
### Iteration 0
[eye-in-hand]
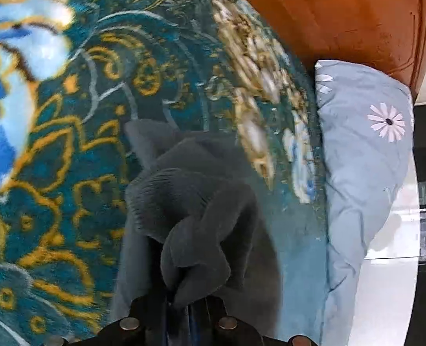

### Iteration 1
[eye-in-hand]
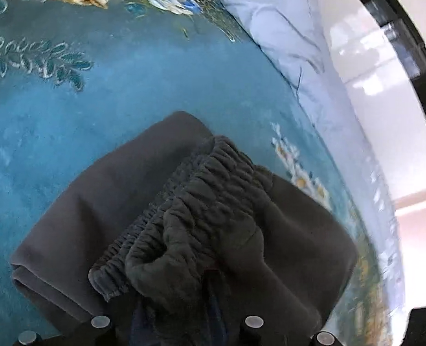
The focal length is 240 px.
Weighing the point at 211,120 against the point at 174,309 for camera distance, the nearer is the point at 174,309.
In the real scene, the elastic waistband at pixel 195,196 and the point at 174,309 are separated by 5.7 cm, point to point.
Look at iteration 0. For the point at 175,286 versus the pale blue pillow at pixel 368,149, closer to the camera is the point at 175,286.
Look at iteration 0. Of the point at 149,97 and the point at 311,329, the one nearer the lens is the point at 149,97.
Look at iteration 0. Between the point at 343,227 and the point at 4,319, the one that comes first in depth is the point at 4,319.
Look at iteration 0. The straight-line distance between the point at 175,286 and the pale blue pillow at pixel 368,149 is 68.3 cm.
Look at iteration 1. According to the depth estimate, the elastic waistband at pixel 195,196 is 12.3 cm from the camera.
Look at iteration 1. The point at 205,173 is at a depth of 13.1 cm.
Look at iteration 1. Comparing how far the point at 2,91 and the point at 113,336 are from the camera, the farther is the point at 2,91.
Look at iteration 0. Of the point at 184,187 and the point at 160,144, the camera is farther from the point at 160,144.
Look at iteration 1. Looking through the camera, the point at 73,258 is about 10.9 cm away.
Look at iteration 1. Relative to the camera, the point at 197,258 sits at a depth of 11.1 cm.
